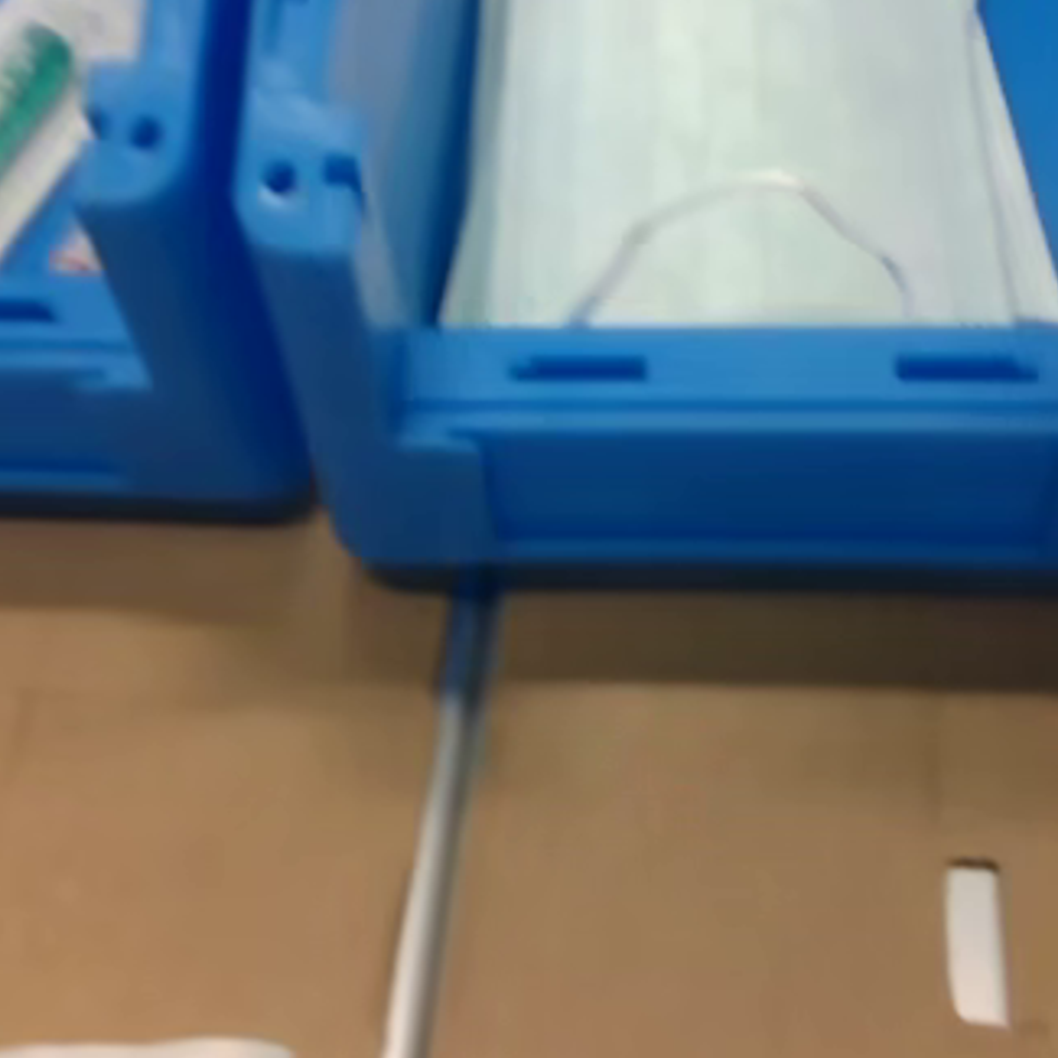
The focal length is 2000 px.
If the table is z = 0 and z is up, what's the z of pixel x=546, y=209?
3.1 centimeters
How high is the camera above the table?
28.6 centimeters
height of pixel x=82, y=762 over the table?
0.0 centimeters
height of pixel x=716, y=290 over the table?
3.0 centimeters
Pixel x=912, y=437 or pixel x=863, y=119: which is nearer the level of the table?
Pixel x=863, y=119
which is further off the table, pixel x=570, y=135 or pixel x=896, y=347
Pixel x=896, y=347
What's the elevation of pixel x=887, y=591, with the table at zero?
0.0 centimeters
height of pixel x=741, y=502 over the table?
3.5 centimeters
